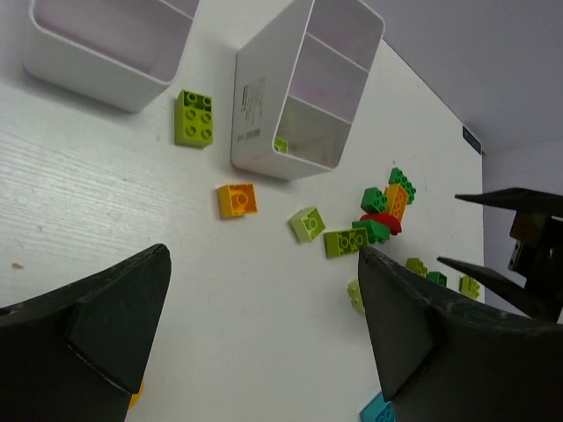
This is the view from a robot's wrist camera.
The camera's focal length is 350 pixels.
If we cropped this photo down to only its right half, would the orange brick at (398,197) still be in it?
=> Yes
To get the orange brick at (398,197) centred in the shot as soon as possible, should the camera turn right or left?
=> Right
